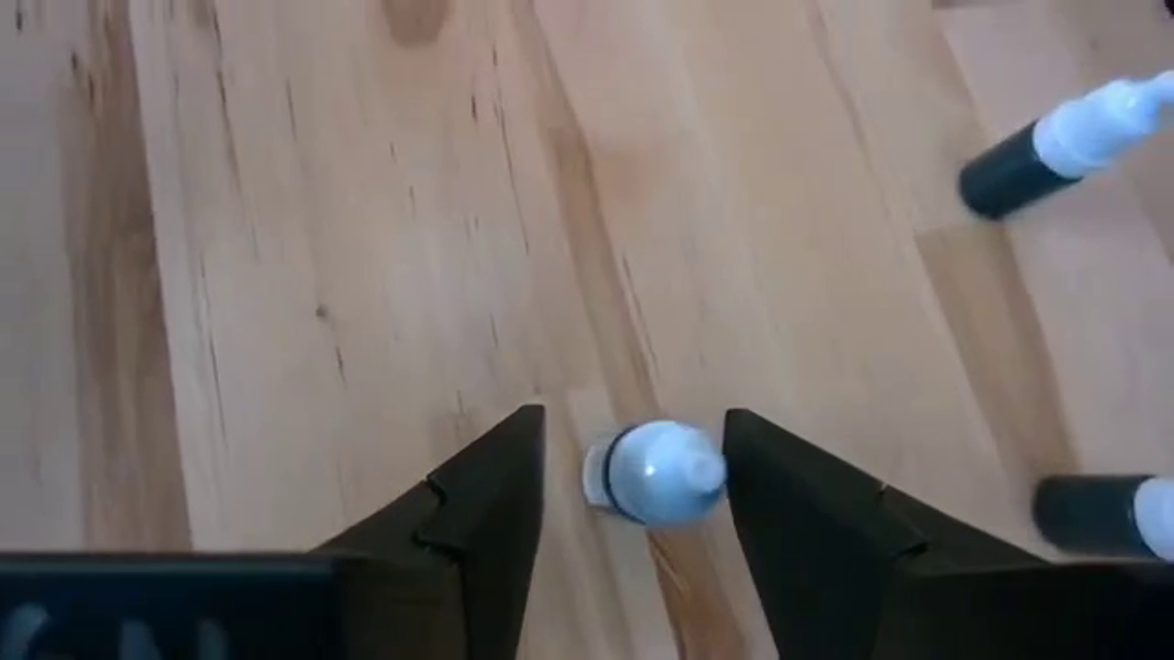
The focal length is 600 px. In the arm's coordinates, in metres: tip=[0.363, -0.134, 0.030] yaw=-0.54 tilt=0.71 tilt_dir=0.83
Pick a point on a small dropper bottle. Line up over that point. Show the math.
Small dropper bottle: at (652, 470)
Where the gripper would land: (646, 439)
Gap right in the image ≈ -0.003 m
Gap up in the image ≈ -0.008 m
Image right, in the arm's axes = (cos(yaw), sin(yaw)) = (cos(-0.54), sin(-0.54)) = (0.858, -0.514)
Image up, in the arm's axes = (-sin(yaw), cos(yaw)) = (0.514, 0.858)
Move = gap right × image right + gap up × image up = -0.003 × (0.858, -0.514) + (-0.008) × (0.514, 0.858) = (-0.007, -0.005) m
Target = tip + move = (0.363, -0.134) + (-0.007, -0.005) = (0.356, -0.139) m
Length of the move = √((-0.007)² + (-0.005)²) = 0.009 m
Lined up before moving (within 0.02 m)? 0.009 < 0.02, so yes
